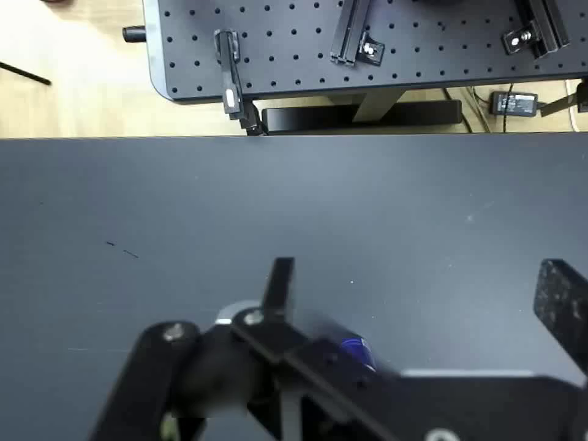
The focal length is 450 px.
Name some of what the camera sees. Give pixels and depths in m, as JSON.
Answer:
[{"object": "table", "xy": [369, 201], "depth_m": 0.632}]

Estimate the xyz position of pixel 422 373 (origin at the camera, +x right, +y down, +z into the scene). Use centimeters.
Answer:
(18.9, 22.6, 64.6)

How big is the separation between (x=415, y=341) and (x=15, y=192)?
59.9 centimetres

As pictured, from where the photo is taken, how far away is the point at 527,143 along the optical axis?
0.61 metres

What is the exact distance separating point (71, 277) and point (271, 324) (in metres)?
0.63

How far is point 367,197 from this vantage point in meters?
0.63

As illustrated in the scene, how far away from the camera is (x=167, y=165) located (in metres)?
0.64

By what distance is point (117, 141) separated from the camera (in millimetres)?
643

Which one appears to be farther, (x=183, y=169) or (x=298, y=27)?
(x=183, y=169)

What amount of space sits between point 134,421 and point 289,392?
30mm

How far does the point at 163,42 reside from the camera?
56.8 cm

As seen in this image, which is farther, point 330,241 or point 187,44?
point 330,241

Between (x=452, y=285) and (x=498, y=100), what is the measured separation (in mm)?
922

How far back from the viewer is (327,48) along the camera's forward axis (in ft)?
1.83

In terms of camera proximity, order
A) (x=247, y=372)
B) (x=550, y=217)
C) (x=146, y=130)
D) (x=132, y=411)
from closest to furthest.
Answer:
(x=132, y=411) → (x=247, y=372) → (x=550, y=217) → (x=146, y=130)

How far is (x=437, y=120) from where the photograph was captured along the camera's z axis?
127.7 centimetres

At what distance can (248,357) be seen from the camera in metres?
0.11

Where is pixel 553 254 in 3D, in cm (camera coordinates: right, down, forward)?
(37.9, 5.0, 62.6)
